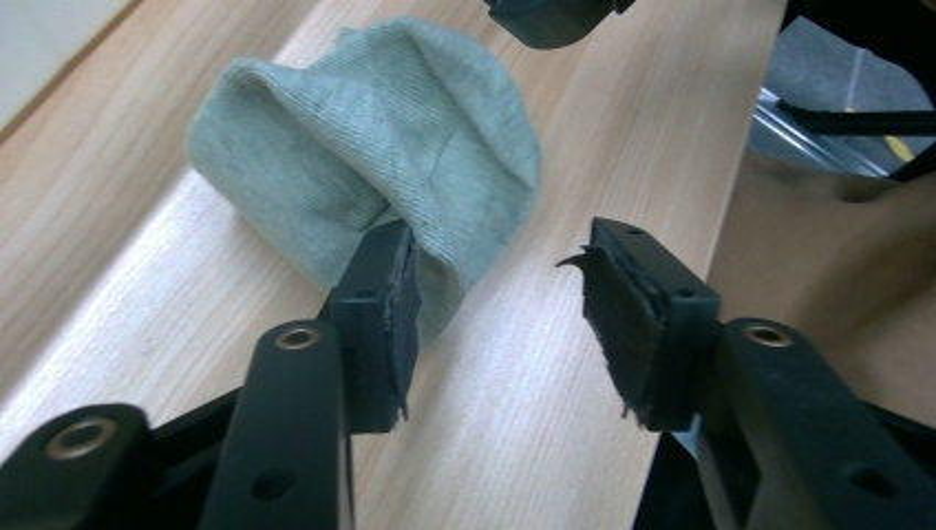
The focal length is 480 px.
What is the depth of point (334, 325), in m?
0.076
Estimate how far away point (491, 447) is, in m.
0.148
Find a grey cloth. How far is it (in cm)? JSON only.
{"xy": [378, 138], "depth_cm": 9.4}
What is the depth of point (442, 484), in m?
0.141
